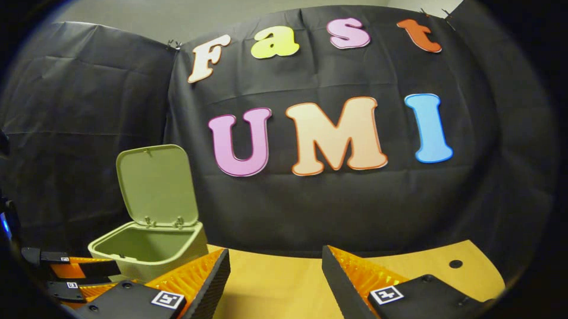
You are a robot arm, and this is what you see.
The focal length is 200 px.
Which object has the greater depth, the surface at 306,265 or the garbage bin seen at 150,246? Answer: The surface at 306,265.
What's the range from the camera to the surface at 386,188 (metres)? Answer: About 0.586 metres.
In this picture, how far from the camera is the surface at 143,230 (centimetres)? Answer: About 29.9 centimetres.
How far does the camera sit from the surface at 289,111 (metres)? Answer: About 0.726 metres.
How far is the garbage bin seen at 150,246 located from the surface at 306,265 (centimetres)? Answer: About 43.0 centimetres.
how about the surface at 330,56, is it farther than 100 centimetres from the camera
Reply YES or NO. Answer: NO.
